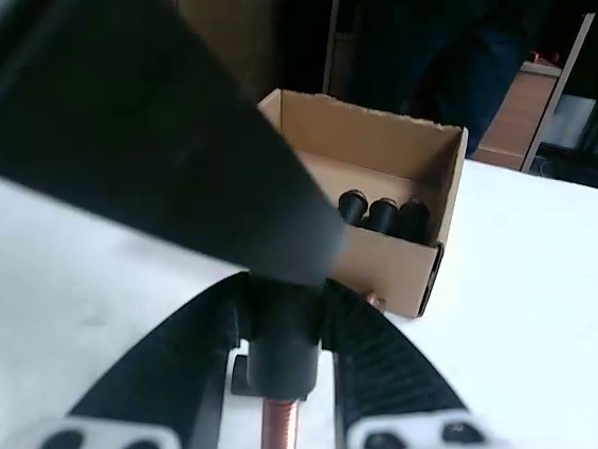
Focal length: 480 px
Operator: how far is it the black sleeve located at <284, 351> to the cardboard box located at <377, 266>
Give it in m. Answer in a sentence.
Robot: In the real scene, the black sleeve located at <284, 351> and the cardboard box located at <377, 266> are separated by 0.138 meters, point to point.
Operator: I need to know: is the black sleeve located at <284, 351> over 0.06 meters from the camera? (yes/no)
Robot: yes
Operator: Which object lies further away from the lens, pixel <483, 16> or the cardboard box located at <377, 266>? Answer in a sentence.
Robot: Comparing the cardboard box located at <377, 266> and pixel <483, 16>, the more distant object is pixel <483, 16>.
